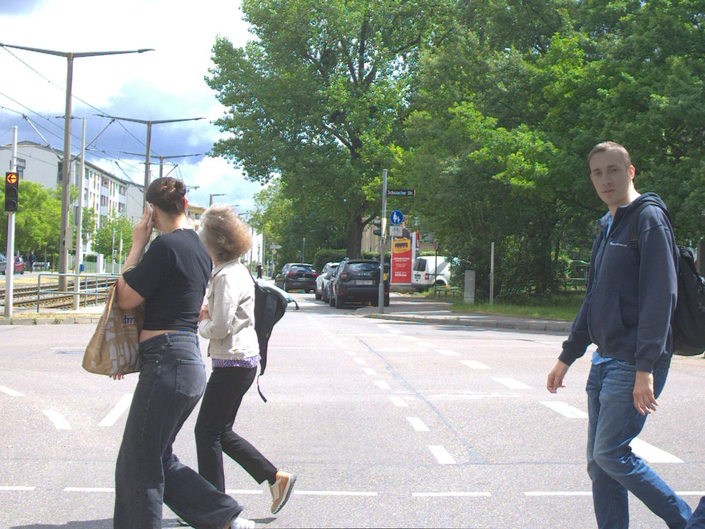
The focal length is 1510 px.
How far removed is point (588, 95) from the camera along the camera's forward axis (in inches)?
1696

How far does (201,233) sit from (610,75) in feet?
122

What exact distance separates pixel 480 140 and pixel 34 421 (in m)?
36.4

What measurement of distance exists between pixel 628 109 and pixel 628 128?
64cm

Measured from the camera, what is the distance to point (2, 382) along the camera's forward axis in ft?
54.4

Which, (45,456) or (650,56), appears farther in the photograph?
(650,56)

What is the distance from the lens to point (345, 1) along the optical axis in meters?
79.0

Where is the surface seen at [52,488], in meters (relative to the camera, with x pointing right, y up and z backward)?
(-1.86, -1.38, -9.35)

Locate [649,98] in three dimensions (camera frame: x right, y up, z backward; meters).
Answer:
(7.82, 4.34, -39.71)

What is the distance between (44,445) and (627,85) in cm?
3329

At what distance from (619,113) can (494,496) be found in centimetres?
3262

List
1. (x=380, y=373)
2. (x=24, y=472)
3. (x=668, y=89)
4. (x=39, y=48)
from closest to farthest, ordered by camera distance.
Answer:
(x=24, y=472)
(x=380, y=373)
(x=668, y=89)
(x=39, y=48)

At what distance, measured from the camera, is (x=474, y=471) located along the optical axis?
1039 cm

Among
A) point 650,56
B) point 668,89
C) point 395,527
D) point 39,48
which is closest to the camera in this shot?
point 395,527

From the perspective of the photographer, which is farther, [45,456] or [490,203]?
[490,203]

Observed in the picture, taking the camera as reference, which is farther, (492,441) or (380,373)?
(380,373)

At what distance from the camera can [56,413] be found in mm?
13406

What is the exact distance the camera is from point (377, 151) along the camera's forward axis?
261 feet

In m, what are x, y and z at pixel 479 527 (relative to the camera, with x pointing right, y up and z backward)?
(0.69, -1.42, -8.23)

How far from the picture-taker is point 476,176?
44.5 meters

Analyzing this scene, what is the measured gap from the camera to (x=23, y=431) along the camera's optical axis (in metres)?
12.0

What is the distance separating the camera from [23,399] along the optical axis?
1475 centimetres

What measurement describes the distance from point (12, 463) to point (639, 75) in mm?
33105
